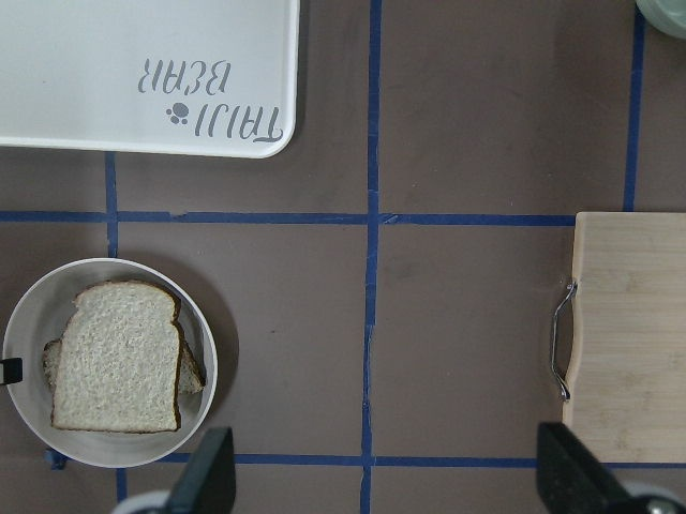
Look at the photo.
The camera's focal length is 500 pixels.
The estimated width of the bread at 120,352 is 103 mm.
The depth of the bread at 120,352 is 440 mm.
